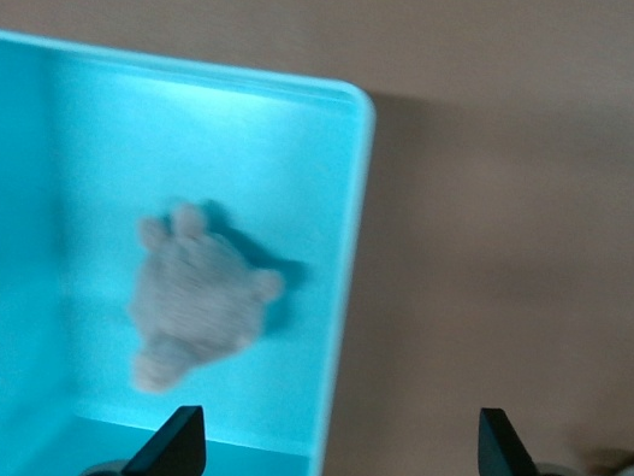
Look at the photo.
Prompt: Quick check: is the hand left or right of the grey plush toy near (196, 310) in the frame? Answer in JSON.
Response: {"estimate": "right"}

Prompt: Considering only the vertical axis of the image, is the blue container near (98, 135) down or up from the grey plush toy? Answer in JSON.
Response: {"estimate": "up"}

Prompt: Getting the blue container near (98, 135) to the grey plush toy means moving it which way on screen, right or left? Answer in JSON.
Response: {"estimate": "right"}

